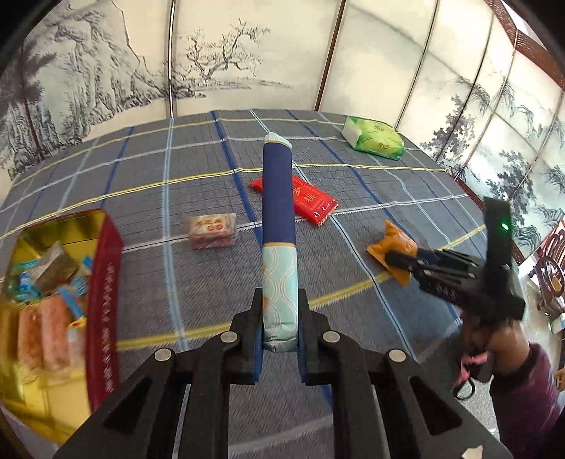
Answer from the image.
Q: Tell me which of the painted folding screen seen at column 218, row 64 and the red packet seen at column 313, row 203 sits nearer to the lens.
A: The red packet.
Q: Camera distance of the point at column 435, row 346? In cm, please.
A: About 18 cm.
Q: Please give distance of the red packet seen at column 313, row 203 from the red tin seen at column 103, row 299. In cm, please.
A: About 26 cm.
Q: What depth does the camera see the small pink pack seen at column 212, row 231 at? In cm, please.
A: About 21 cm.
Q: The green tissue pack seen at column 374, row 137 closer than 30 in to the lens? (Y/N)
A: Y.
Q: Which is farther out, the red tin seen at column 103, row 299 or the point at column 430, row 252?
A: The point at column 430, row 252.
